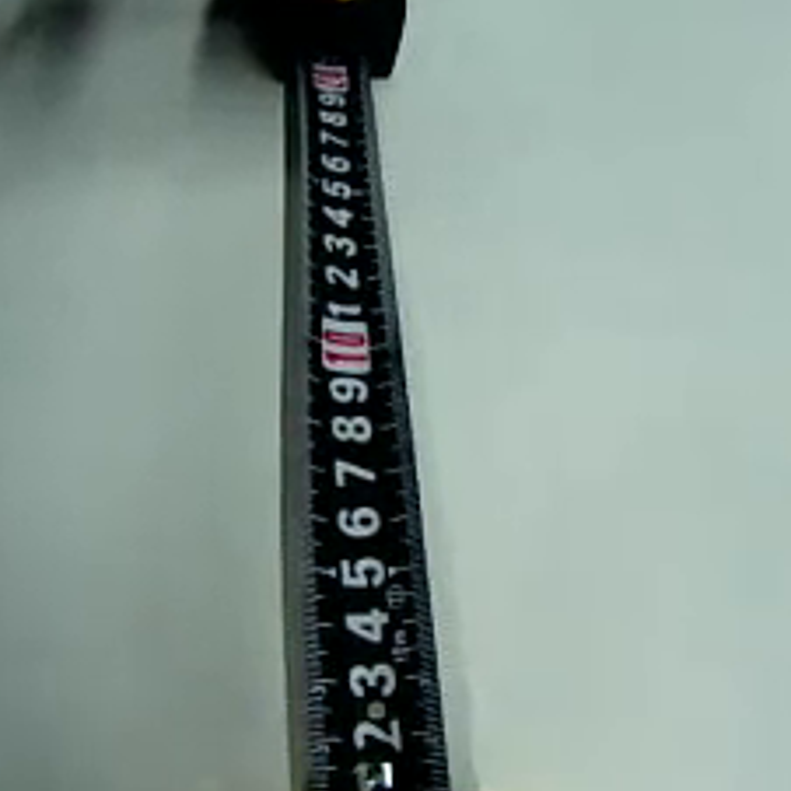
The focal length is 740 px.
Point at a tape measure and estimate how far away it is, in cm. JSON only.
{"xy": [379, 771], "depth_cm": 11.7}
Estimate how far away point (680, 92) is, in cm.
21.1
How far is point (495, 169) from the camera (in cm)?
19.2
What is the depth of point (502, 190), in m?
0.188
